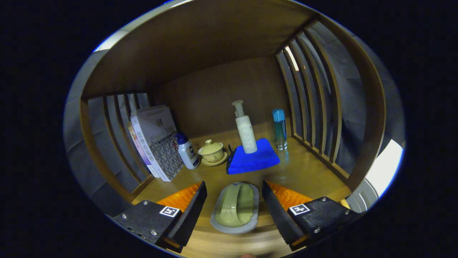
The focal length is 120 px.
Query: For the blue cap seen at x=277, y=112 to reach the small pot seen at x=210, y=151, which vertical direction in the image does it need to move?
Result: down
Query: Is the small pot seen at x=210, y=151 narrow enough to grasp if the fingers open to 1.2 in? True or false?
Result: false
